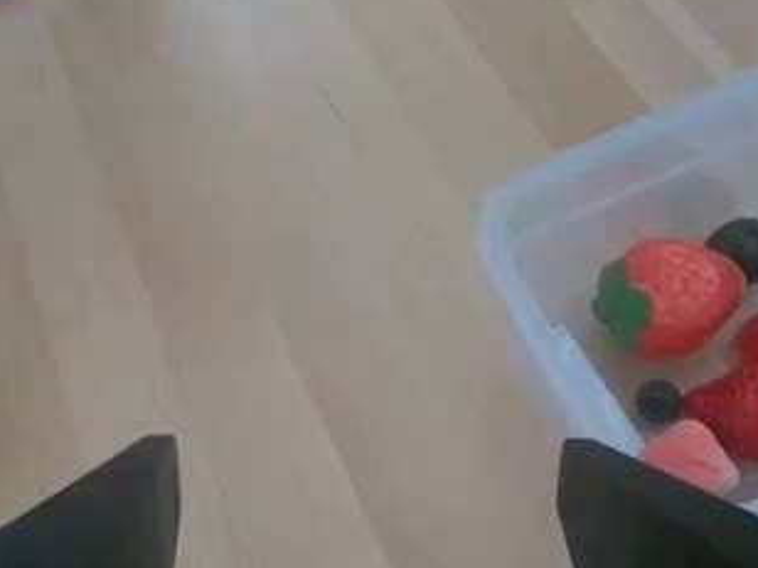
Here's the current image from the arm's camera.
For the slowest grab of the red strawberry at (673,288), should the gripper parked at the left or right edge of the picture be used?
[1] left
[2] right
[1]
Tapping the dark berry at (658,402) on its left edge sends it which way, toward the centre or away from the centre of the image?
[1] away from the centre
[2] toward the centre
[1]
